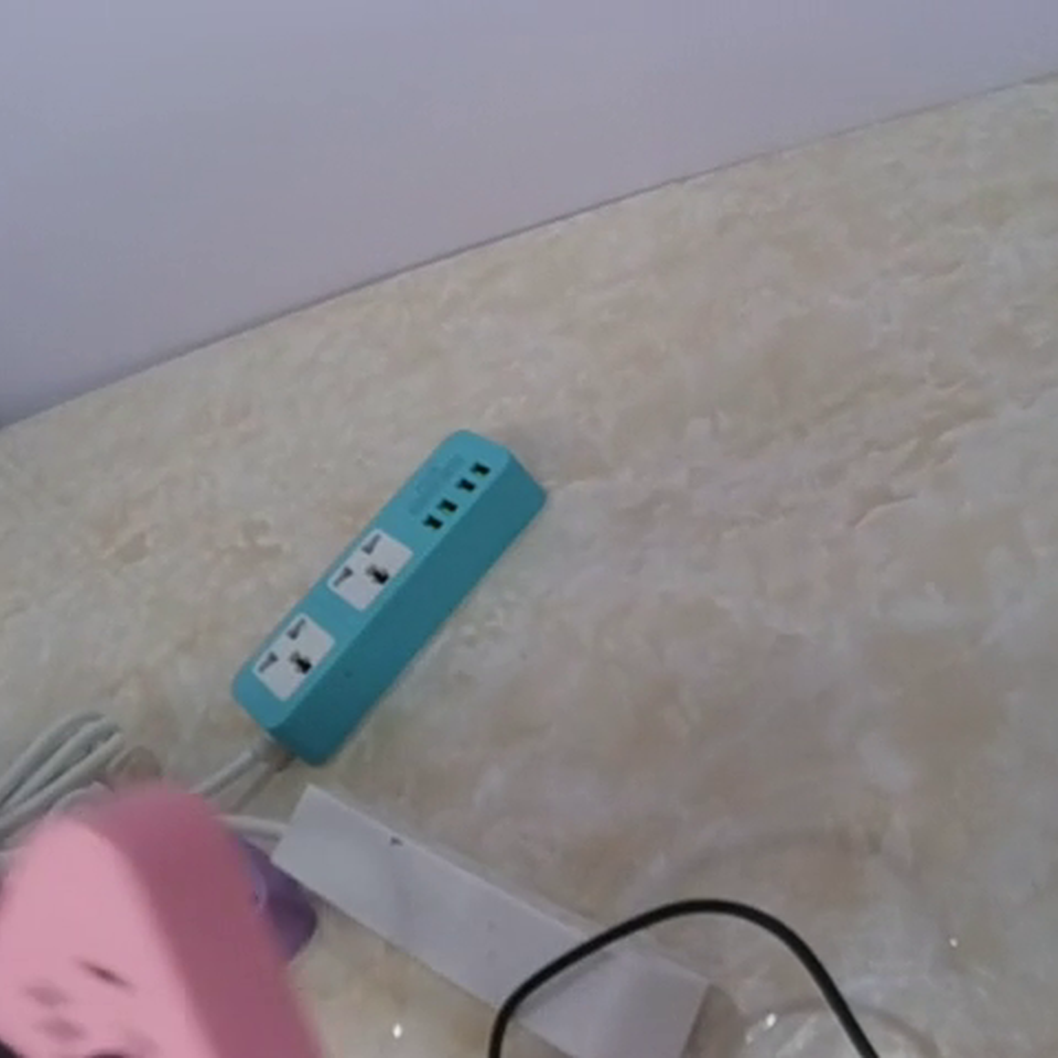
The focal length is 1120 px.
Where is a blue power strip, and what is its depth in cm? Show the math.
Position in the image: (314, 682)
Endpoints: (270, 731), (511, 456)
Span in pixels = sqrt((511 - 270)^2 + (731 - 456)^2) = 366 px
True span: about 15.4 cm
Depth = focal length * true span / span in pixels = 1120 * 15.4 / 366 = 47.1 cm
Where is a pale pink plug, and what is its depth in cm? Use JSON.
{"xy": [122, 942], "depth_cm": 16.6}
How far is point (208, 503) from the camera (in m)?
0.638
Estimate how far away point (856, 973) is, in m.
0.312
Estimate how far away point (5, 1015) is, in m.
0.171
